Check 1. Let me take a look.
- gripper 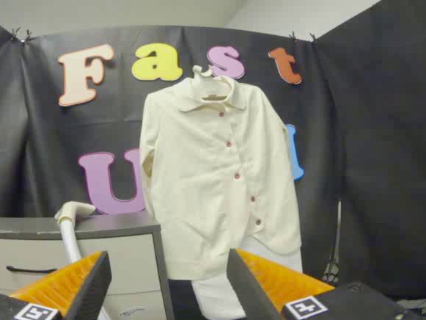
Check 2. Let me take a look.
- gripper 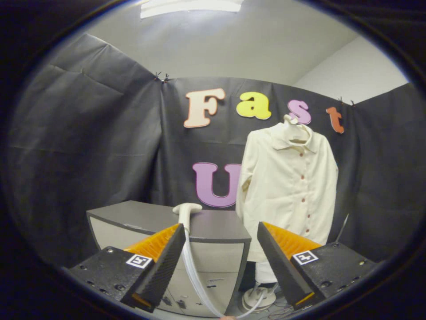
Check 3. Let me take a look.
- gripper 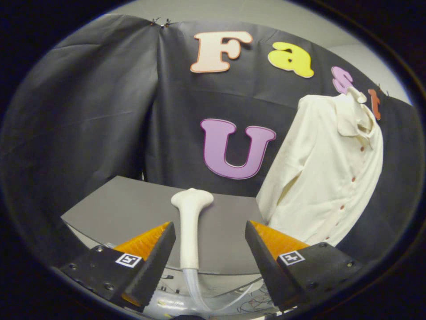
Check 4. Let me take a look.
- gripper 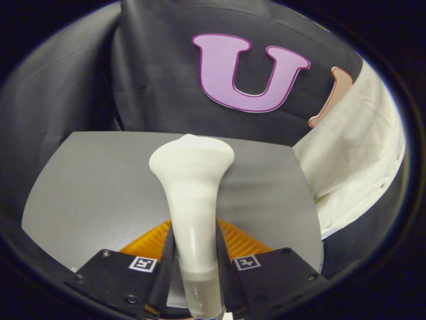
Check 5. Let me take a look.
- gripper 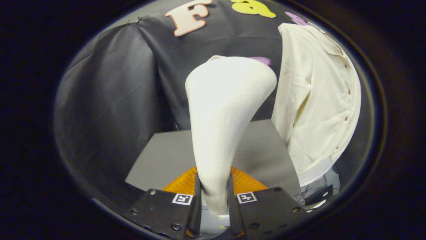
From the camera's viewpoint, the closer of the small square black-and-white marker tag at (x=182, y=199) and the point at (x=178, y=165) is the small square black-and-white marker tag at (x=182, y=199).
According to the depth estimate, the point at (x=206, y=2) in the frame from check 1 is 185 centimeters from the camera.
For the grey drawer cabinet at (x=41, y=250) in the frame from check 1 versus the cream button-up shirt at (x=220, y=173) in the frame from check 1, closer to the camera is the grey drawer cabinet.
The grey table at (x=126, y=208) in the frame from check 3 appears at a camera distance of 32 centimeters.
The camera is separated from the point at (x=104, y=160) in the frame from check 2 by 61 centimeters.
